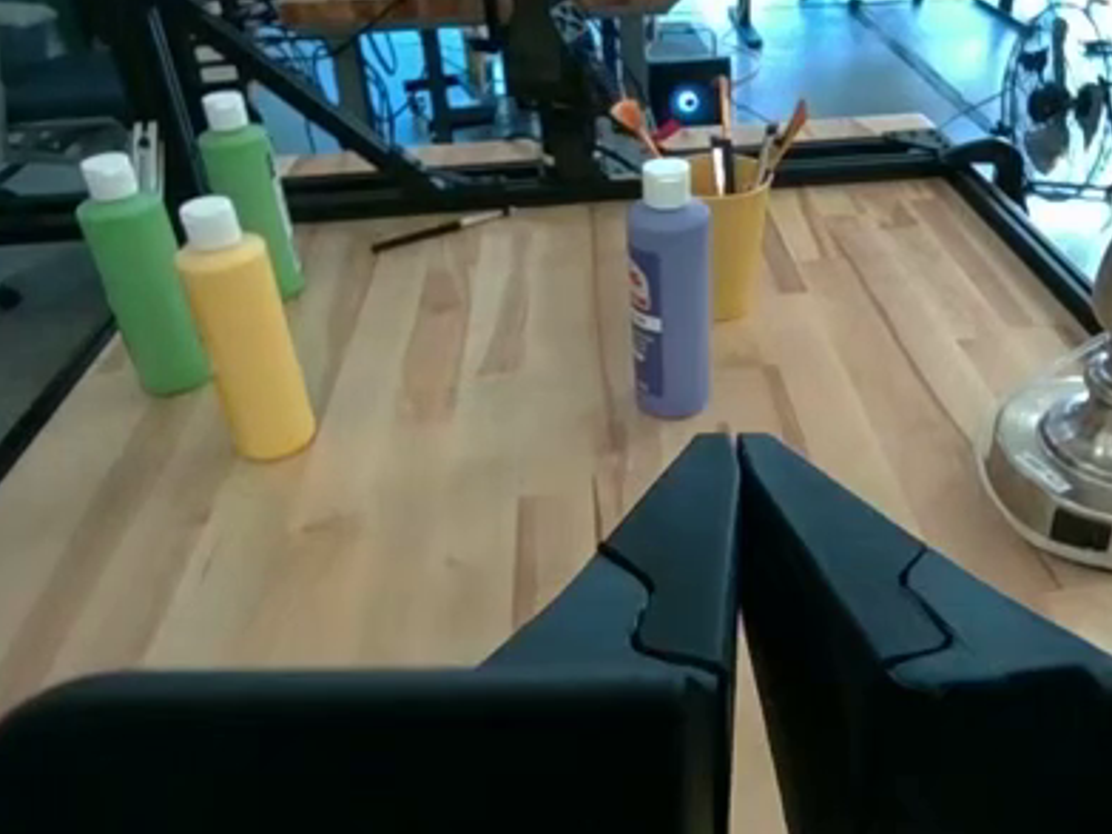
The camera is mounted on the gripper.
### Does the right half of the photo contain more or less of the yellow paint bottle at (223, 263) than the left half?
less

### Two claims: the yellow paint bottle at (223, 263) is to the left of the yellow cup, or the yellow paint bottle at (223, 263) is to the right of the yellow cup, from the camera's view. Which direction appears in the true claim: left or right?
left

